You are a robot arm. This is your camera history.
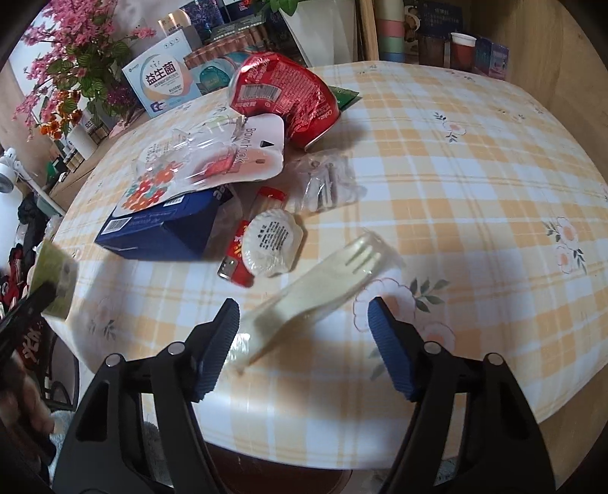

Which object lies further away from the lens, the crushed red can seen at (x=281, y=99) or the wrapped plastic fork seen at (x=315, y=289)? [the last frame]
The crushed red can
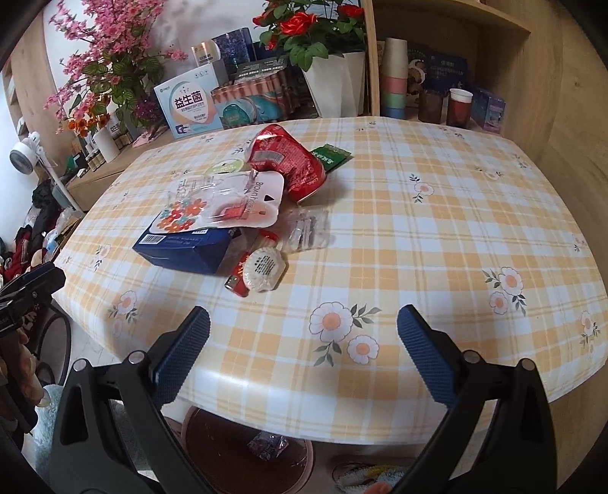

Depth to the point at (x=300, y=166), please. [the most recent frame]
269 millimetres
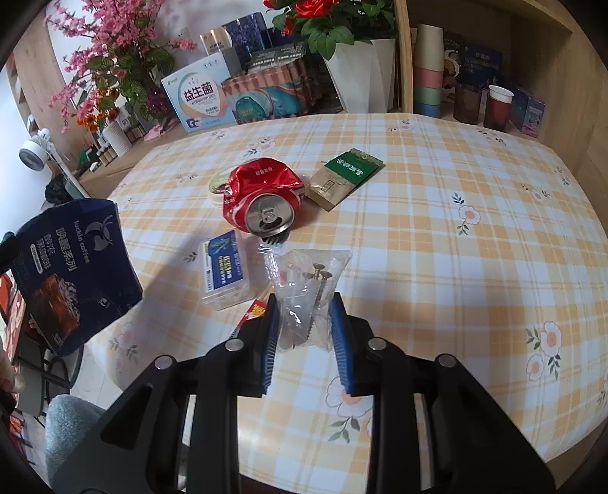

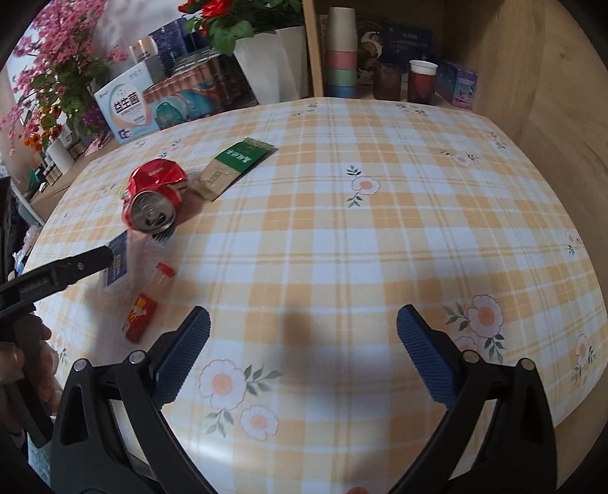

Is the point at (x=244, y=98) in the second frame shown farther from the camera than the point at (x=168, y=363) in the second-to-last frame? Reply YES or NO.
YES
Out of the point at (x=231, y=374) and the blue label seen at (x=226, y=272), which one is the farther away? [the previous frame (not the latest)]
The blue label seen at (x=226, y=272)
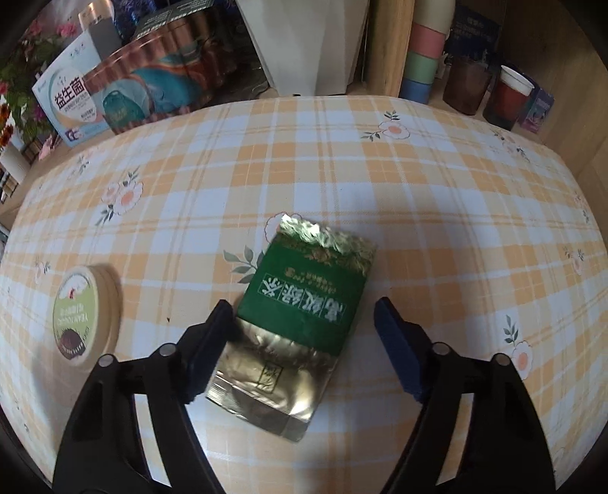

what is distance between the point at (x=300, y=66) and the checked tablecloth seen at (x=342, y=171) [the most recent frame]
169 millimetres
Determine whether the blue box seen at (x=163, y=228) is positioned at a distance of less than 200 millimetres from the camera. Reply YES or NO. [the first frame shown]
YES
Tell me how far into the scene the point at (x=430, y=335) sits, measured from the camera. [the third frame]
165 millimetres
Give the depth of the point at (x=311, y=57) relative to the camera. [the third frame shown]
473 millimetres
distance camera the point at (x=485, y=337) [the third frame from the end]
148 millimetres
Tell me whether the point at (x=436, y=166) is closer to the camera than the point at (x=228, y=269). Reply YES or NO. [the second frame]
NO
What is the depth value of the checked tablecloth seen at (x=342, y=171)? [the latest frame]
170 millimetres
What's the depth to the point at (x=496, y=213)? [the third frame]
220 millimetres
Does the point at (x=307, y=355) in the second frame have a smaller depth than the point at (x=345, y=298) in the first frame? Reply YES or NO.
NO
